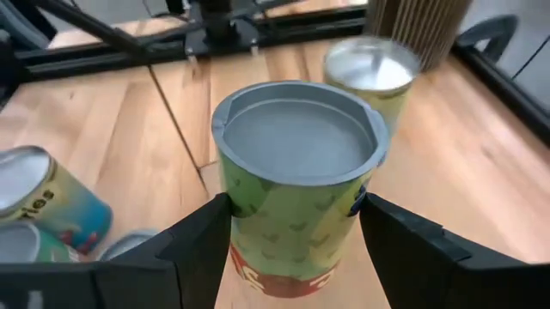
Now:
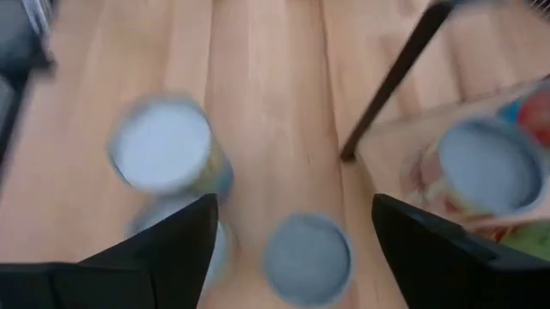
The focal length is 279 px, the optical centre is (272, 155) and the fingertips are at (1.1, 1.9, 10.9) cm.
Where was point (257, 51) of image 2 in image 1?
[152, 123]
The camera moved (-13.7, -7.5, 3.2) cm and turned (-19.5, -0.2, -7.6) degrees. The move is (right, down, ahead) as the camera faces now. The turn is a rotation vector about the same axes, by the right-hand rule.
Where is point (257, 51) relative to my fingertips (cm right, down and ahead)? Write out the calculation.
Match in image 1: (152, 123)
Lens distortion: small
With the camera's turn undone = (152, 123) rotated by (19.5, 0.2, 7.6) degrees = (152, 1)
Parallax in x = 152 − 257 = -105 px
Pixels from centre = 152 − 272 = -120 px
Depth = (focal length × move right − pixels from centre × move ahead) ÷ parallax = (279 × (-13.7) − (-120) × 3.2) ÷ (-105) = (-3822.3 − (-384)) ÷ (-105) = -3438.3 ÷ (-105) = 32.7 cm
Right of the camera = (x − centre x) × depth ÷ focal length = (257 − 272) × 32.7 ÷ 279 = -1.8 cm
Down from the camera = (y − centre y) × depth ÷ focal length = (51 − 155) × 32.7 ÷ 279 = -12.2 cm
Offset = (right, down, depth) − fingertips = (-1.8, -12.2, 32.7) − (1.1, 1.9, 10.9) = (-2.9, -14.1, 21.8) cm
Between the fingers? no
